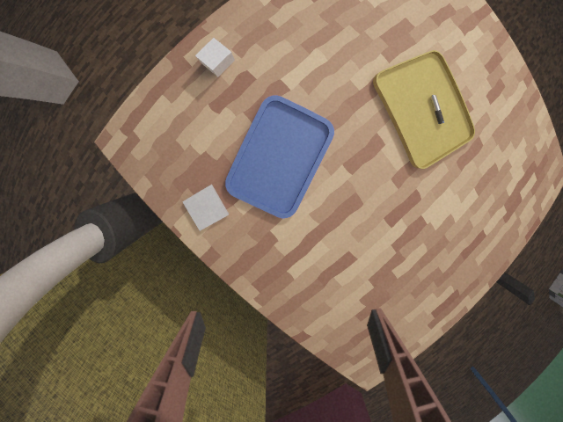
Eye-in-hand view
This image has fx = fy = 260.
Measured from the camera, the farther of the spot at (x=306, y=372) and the battery @ (x=437, y=109) is the spot at (x=306, y=372).
Measured from the camera, the farther of the cube @ (x=215, y=57) and the tile @ (x=205, y=207) is the tile.
Measured from the camera, the farther of the spot at (x=191, y=74) and the spot at (x=512, y=242) is the spot at (x=512, y=242).
Along the camera's viewing axis, the tray @ (x=279, y=156) is 13.3 inches out.
The depth of the spot at (x=169, y=91) is 12.4 inches.
The distance from the camera to the spot at (x=190, y=253) is 39.0 inches.
Measured point to point, the battery @ (x=437, y=109) and the cube @ (x=215, y=57) are 12.5 inches apart.
